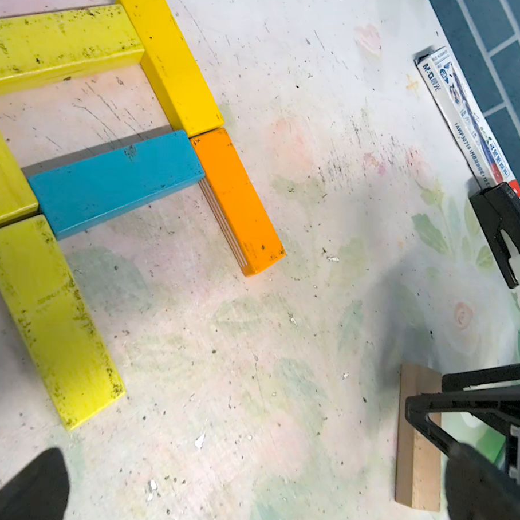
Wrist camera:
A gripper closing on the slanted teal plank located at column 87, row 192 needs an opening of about 3 cm.
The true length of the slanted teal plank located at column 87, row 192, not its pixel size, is 9 cm.
